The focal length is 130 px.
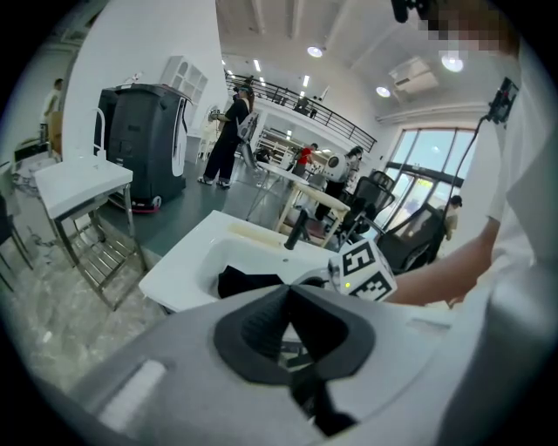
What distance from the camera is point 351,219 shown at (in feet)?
5.38

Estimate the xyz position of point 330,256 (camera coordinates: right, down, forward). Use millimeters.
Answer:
(222, 172, 611)

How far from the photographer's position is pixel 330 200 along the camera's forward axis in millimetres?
723

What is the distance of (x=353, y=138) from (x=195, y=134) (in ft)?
20.22

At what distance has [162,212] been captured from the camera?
965 millimetres

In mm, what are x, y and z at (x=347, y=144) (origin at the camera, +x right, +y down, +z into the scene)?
(2784, -3471, 5106)

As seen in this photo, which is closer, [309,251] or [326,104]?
[309,251]

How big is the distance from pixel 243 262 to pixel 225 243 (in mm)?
108

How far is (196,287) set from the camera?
0.848ft

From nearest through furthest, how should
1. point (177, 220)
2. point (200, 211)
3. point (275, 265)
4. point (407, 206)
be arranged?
point (275, 265) → point (177, 220) → point (200, 211) → point (407, 206)

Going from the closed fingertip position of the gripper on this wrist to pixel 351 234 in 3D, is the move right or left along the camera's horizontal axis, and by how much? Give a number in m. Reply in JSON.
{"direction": "right", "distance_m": 0.651}

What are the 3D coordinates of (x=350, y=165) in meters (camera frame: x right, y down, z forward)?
(1.055, -0.905, 1.934)

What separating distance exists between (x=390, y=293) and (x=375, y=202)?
5.540 feet

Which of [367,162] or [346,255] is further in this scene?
[367,162]

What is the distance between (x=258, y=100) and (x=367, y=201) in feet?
19.61

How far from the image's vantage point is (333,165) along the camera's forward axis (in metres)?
1.98

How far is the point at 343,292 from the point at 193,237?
43.6cm

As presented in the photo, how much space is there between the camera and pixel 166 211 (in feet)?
3.28

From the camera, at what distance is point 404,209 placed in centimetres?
364.4

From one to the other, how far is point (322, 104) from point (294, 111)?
1.36m

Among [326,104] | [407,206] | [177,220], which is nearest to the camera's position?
[177,220]

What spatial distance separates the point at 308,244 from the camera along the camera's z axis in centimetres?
62.1

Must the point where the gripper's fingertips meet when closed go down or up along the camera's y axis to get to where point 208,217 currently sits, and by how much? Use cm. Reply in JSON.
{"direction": "up", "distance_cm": 6.9}

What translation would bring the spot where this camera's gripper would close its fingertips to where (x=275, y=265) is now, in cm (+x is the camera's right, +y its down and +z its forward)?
(-4.9, 12.4, 40.2)

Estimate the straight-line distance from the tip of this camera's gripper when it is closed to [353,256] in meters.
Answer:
0.13

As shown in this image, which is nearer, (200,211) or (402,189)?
(200,211)

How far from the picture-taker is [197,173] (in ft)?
6.89
